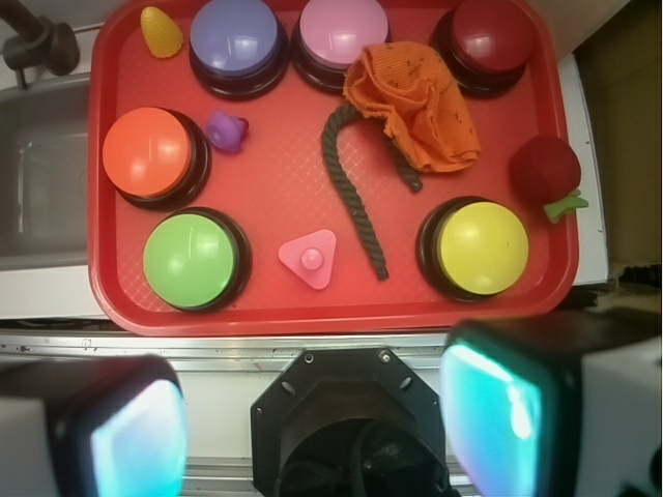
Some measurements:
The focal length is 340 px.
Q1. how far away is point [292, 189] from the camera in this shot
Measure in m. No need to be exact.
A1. 0.29 m.

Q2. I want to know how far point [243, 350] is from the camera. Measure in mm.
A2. 273 mm.

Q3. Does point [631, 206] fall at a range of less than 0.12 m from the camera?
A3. No.

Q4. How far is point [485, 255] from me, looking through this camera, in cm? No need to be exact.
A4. 25 cm.

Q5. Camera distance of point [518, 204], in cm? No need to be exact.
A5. 29 cm.

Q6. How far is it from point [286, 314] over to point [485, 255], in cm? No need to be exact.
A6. 16 cm.

